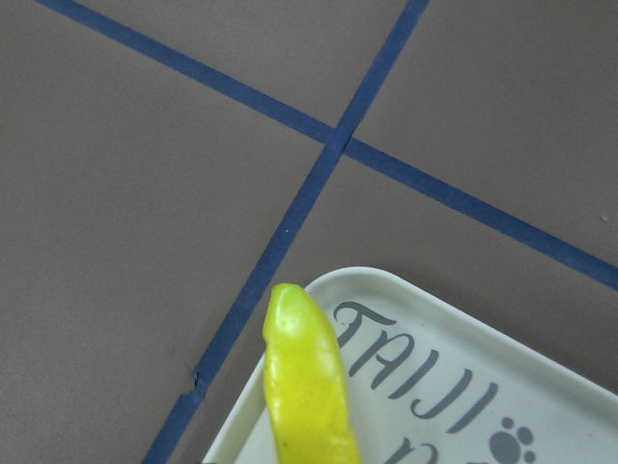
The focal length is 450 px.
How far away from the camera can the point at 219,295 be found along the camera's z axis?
21.3 centimetres

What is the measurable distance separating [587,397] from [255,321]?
0.480ft

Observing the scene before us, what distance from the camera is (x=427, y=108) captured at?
0.222 m

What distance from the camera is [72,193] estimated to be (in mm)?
228

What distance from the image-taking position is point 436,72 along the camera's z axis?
0.226 meters

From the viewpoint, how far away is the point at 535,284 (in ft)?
0.664

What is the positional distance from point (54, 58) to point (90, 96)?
0.107ft

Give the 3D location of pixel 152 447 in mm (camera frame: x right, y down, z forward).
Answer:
(-71, 96, 202)

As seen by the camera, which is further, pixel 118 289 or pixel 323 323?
pixel 118 289

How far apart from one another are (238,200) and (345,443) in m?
0.119

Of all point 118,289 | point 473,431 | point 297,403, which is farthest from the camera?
point 118,289

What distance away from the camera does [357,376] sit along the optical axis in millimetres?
199

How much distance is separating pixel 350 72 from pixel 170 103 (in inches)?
3.71

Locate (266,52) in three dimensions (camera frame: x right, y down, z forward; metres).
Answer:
(-0.023, -0.095, 0.235)

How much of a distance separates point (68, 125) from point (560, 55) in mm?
254

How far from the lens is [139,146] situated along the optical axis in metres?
0.230

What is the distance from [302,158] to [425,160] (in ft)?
0.196

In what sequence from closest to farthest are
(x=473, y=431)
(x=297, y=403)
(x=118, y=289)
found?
1. (x=297, y=403)
2. (x=473, y=431)
3. (x=118, y=289)

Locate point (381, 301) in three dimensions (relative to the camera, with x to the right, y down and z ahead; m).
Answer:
(0.033, 0.030, 0.204)

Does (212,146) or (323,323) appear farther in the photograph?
(212,146)

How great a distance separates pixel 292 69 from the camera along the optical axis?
232 mm

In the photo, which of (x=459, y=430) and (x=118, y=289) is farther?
(x=118, y=289)

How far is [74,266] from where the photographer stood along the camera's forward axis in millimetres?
221
